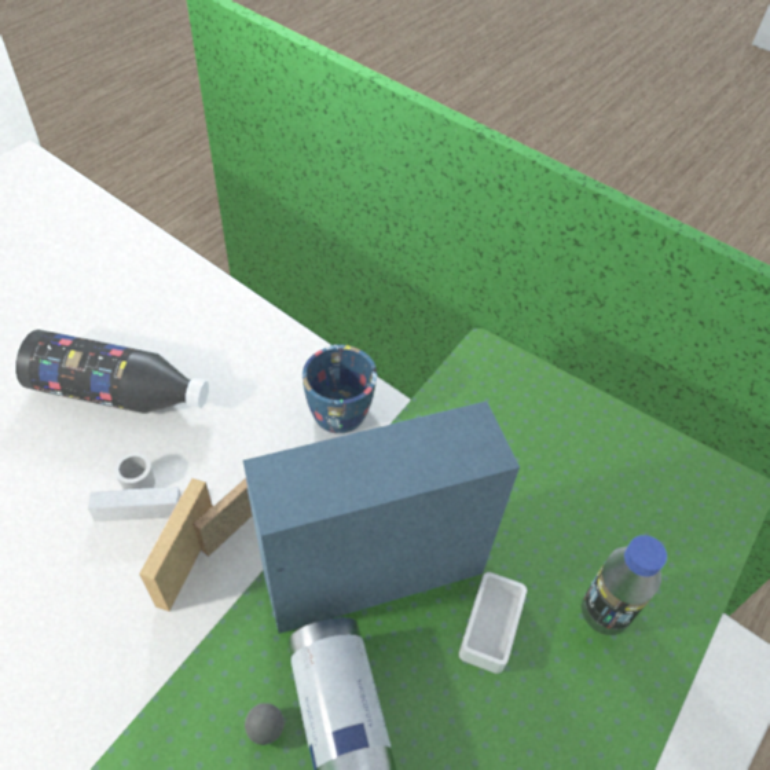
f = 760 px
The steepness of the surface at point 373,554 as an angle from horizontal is 90°.
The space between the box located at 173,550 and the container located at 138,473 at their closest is 0.060 m.
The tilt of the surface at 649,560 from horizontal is 1°.
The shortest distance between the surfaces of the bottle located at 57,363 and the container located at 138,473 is 0.054 m.
